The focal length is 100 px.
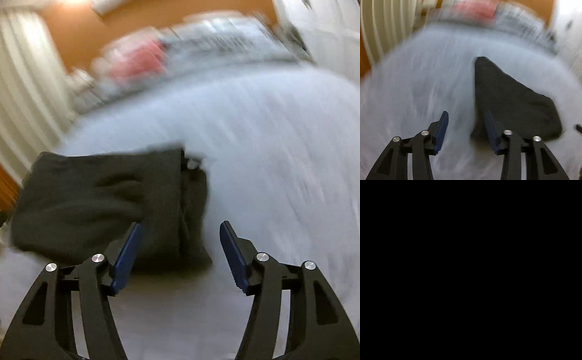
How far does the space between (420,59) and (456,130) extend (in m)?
0.33

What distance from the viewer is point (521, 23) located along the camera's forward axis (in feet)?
3.47

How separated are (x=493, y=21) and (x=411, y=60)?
113.5 centimetres

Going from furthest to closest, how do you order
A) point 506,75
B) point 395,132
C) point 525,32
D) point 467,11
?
point 525,32, point 467,11, point 506,75, point 395,132

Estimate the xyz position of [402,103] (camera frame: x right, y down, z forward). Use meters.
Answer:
(-0.182, 0.037, 0.219)

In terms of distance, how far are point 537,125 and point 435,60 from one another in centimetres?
44.1

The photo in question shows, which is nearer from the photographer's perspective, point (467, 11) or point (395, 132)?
point (395, 132)

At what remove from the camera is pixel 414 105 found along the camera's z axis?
22.6 centimetres

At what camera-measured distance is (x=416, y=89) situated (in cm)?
26.2

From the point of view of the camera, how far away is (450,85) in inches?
11.96

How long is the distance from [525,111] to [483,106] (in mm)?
134

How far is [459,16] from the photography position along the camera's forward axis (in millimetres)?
793

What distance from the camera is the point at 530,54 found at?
2.585 feet

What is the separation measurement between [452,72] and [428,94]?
123 mm

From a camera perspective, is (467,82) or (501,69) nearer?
(467,82)

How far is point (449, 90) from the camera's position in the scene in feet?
0.94

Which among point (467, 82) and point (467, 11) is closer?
point (467, 82)

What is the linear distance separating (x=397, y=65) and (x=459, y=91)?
29.0 cm

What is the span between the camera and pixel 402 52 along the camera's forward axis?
1.301ft

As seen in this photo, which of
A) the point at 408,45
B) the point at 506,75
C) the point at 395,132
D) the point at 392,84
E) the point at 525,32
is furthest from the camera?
the point at 525,32

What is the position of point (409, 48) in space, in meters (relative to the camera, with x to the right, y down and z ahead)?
(-0.325, -0.219, 0.430)

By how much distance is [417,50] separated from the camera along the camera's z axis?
0.43m

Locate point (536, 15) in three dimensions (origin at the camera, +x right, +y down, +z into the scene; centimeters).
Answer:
(114.6, -127.5, 109.2)
